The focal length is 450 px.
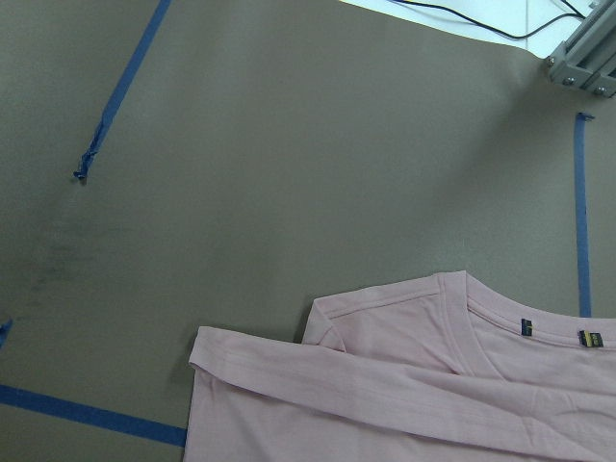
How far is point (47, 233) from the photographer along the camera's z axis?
306 mm

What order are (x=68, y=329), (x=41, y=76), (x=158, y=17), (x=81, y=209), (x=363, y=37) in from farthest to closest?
(x=363, y=37)
(x=158, y=17)
(x=41, y=76)
(x=81, y=209)
(x=68, y=329)

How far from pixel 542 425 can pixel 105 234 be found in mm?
329

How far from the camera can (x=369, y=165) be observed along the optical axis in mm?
367

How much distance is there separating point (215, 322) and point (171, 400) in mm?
54

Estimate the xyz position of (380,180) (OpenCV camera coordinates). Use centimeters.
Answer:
(5.9, -4.3, 36.3)

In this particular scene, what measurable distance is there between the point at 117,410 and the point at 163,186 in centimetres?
15.5

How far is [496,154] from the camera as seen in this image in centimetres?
39.1

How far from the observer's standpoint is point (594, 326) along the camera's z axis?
341 mm

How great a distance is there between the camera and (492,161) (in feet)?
1.272

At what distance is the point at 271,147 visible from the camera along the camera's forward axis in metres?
0.360

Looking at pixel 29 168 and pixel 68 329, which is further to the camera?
pixel 29 168

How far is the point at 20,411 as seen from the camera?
26.3 centimetres

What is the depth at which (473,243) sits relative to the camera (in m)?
0.354

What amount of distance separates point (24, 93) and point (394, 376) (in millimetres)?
346

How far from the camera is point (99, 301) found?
0.294 metres

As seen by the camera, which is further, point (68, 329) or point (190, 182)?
point (190, 182)

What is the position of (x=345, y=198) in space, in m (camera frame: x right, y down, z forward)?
(0.029, -0.027, 0.352)

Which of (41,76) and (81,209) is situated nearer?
(81,209)

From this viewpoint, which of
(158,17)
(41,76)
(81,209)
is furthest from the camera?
(158,17)

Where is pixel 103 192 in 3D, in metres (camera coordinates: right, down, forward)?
(-0.148, -0.030, 0.324)

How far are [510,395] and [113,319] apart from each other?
273mm

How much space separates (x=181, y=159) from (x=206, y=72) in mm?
87
